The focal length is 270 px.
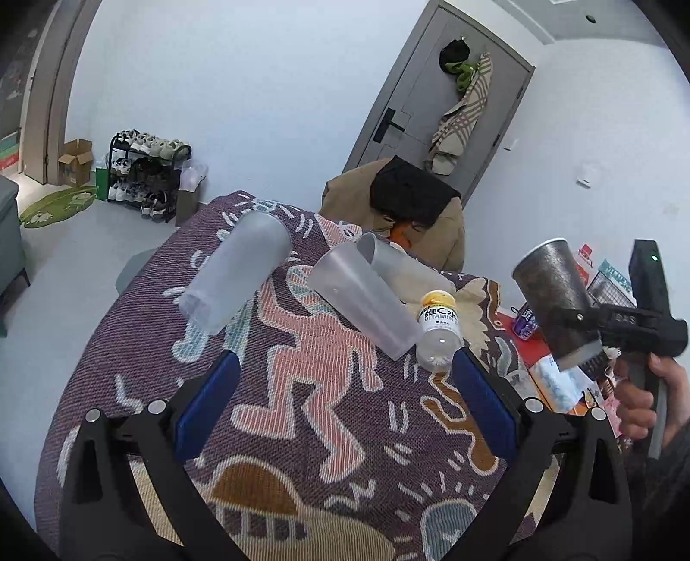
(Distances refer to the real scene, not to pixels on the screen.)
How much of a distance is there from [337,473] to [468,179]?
1908 mm

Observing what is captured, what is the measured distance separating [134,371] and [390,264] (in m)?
0.368

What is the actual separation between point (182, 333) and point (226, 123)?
1.639 metres

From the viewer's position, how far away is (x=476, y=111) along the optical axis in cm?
124.8

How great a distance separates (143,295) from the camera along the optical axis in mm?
219

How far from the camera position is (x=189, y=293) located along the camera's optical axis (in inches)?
8.51

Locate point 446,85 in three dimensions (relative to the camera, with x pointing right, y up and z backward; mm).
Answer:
(639, 1208, -1264)

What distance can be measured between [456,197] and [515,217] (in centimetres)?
62.8

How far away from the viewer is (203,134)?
1378mm

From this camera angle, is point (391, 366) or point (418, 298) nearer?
point (391, 366)

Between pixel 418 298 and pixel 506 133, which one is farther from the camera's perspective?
pixel 506 133

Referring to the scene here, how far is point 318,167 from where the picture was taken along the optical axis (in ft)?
5.213

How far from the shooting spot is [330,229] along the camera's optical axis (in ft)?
1.587

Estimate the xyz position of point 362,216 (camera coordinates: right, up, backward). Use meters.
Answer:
(0.071, 0.238, -1.023)

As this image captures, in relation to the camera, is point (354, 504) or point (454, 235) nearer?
point (354, 504)

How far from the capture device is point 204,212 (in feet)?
1.229

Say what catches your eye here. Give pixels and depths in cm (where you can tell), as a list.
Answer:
- clear plastic cup (367, 298)
- frosted plastic cup (235, 272): 26.9 cm
- yellow-capped bottle (438, 332): 32.7 cm
- patterned tablecloth (302, 389): 24.7 cm

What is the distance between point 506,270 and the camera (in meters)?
1.244
